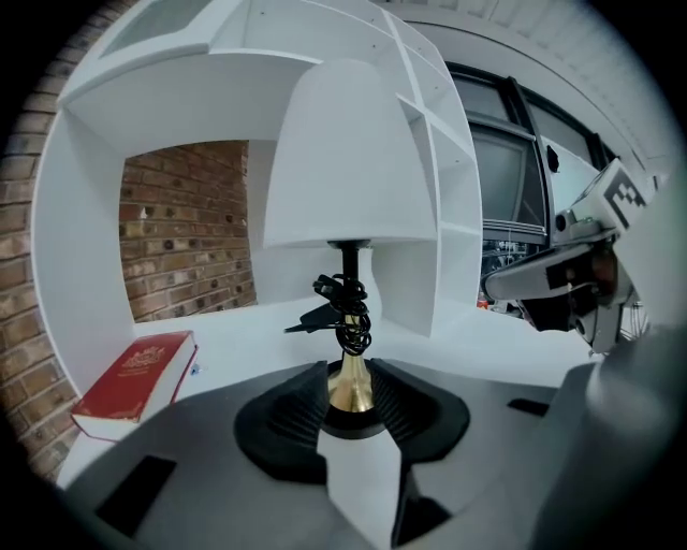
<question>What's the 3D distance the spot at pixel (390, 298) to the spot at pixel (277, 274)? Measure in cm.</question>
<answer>62 centimeters</answer>
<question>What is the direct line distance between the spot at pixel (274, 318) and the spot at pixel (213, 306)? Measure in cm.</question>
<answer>43 centimeters</answer>
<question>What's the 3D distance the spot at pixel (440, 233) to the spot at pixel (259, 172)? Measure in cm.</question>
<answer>91 centimeters</answer>
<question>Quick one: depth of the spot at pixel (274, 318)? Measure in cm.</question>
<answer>38 centimeters</answer>
